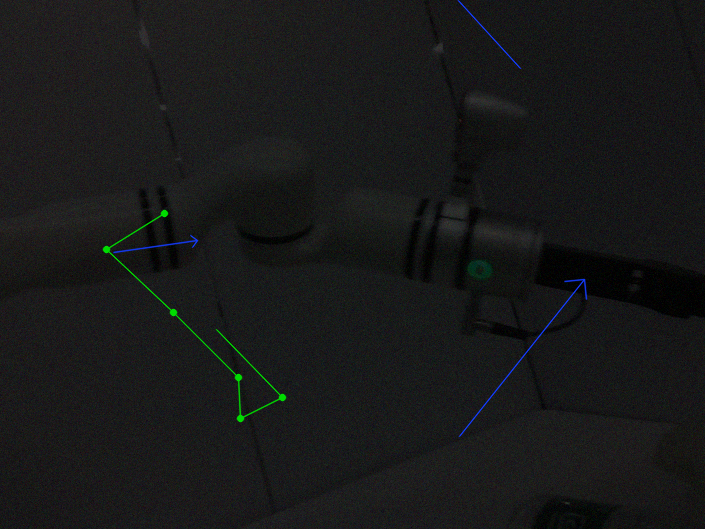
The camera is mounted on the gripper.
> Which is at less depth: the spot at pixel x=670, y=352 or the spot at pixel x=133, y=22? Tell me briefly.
The spot at pixel x=670, y=352 is nearer.
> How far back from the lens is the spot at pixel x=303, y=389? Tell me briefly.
Maybe 876 mm.
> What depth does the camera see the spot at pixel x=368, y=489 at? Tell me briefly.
It's 818 mm away.
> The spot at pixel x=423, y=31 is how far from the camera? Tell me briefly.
967 mm or so.
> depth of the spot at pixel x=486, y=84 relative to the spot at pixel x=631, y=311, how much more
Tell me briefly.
Something like 144 mm.
